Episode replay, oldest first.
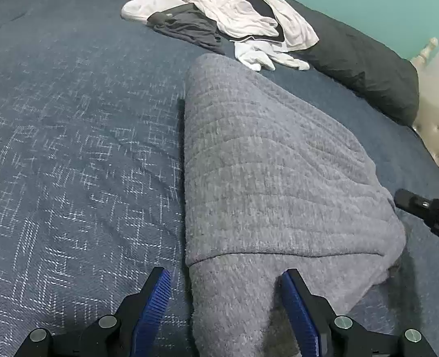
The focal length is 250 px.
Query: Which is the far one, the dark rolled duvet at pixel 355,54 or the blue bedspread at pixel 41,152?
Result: the dark rolled duvet
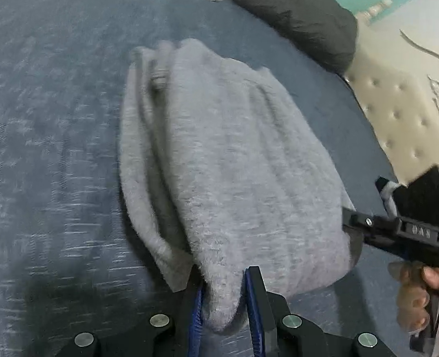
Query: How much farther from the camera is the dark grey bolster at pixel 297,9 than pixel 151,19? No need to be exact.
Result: roughly 42 cm
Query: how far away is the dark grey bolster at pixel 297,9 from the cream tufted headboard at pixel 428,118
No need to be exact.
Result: roughly 68 cm
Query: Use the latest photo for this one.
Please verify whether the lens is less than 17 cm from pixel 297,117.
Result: no
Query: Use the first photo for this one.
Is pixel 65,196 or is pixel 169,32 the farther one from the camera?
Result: pixel 169,32
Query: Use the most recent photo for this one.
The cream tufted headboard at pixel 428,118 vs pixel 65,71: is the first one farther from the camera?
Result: yes
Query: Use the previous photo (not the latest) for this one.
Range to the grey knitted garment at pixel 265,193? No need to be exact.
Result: roughly 14 cm
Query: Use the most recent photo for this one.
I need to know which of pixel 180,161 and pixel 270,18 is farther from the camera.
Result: pixel 270,18
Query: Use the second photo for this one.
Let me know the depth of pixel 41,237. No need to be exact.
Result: roughly 12 cm
